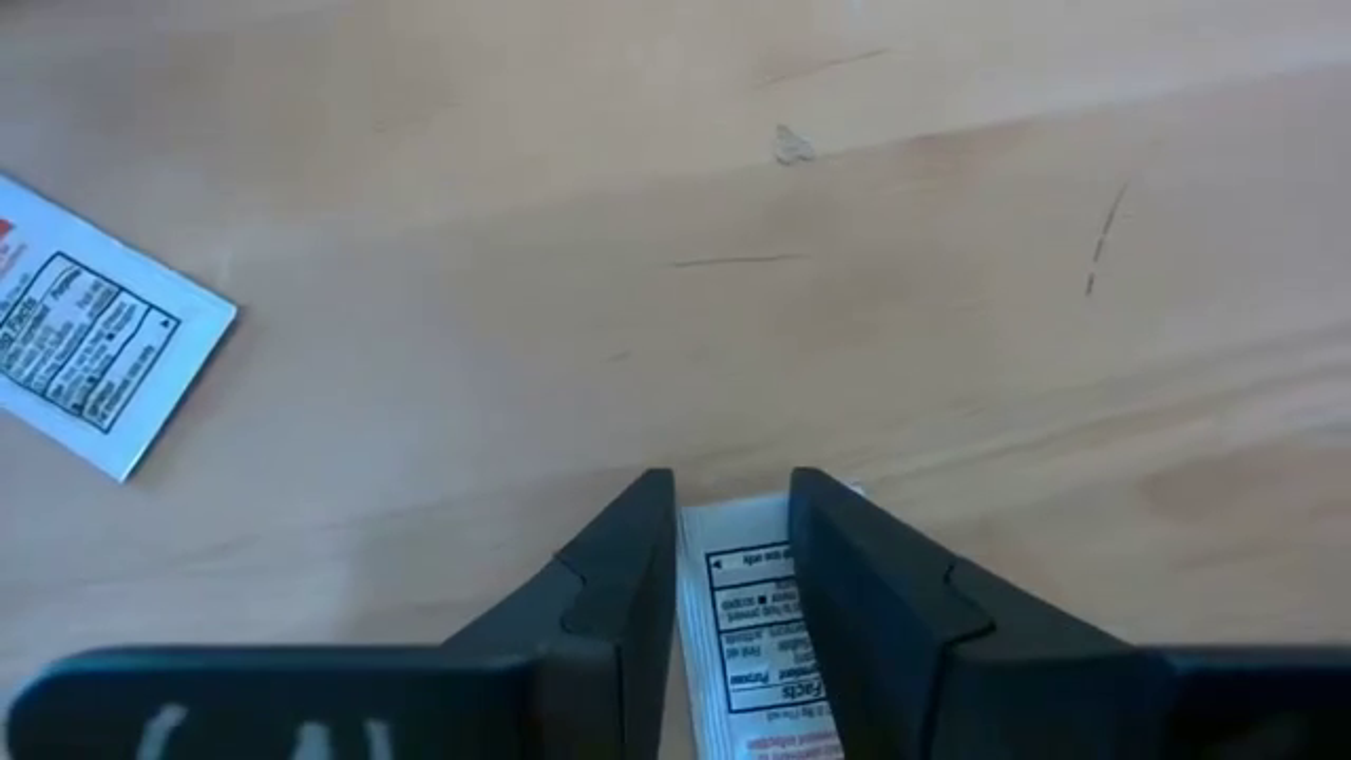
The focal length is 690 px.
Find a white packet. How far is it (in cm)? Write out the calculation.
Pixel: (110, 326)
Endpoints: (21, 417), (120, 243)
Span in pixels = √((120 - 21)² + (417 - 243)²) = 200 px
Real span ≈ 3.0 cm
Depth = focal length · real span / span in pixels = 690 · 3.0 / 200 = 10.3 cm
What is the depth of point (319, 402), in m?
0.104
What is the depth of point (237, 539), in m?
0.102
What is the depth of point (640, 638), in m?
0.067
